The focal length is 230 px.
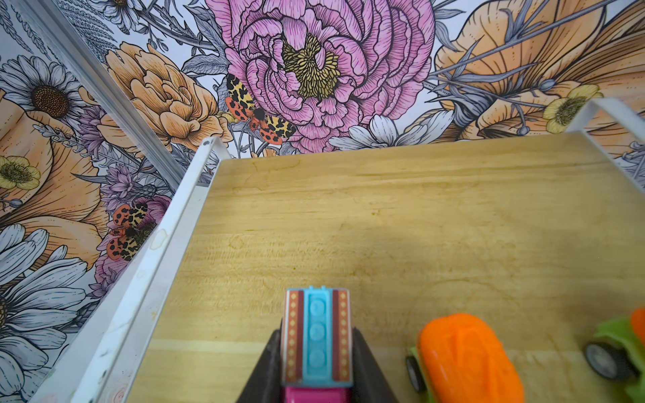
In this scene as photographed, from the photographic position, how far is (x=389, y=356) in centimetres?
10.8

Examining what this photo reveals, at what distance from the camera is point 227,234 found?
0.160 m

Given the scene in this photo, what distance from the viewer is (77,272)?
51.6 centimetres

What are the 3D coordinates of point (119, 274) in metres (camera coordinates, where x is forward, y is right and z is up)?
(0.604, -0.528, -0.154)

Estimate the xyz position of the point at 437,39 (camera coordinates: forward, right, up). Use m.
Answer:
(0.298, 0.160, 0.215)

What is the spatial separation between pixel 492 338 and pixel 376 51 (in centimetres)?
36.2

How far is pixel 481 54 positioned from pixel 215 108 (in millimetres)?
479

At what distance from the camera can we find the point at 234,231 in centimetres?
16.1

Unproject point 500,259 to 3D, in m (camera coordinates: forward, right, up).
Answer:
(0.126, 0.103, -0.024)

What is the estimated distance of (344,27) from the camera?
1.045 feet

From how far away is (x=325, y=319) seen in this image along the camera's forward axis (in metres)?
0.078

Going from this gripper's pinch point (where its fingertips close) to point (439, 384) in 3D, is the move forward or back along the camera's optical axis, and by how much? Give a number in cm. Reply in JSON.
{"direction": "back", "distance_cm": 1.9}

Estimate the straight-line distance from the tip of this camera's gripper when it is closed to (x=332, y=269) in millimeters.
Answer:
46

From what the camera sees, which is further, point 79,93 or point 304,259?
point 79,93

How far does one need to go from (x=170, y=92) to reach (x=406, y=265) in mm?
585

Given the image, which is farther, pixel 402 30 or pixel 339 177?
pixel 402 30

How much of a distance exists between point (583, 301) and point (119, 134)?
0.798 metres

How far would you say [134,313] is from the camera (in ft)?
0.361

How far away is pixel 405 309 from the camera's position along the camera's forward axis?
0.388 ft

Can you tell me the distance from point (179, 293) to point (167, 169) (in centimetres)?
67.6

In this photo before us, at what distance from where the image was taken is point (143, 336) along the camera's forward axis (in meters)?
0.128

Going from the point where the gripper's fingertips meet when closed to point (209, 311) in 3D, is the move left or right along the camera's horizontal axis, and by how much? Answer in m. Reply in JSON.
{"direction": "left", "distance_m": 0.061}

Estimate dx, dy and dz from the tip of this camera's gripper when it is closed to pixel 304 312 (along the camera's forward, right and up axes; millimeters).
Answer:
(-15, -3, 18)

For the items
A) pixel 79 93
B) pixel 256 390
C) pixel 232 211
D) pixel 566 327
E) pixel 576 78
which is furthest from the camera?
pixel 79 93

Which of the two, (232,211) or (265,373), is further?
(232,211)

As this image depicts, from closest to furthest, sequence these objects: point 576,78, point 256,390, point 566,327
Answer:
point 256,390, point 566,327, point 576,78

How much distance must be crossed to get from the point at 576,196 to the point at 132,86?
0.730 metres
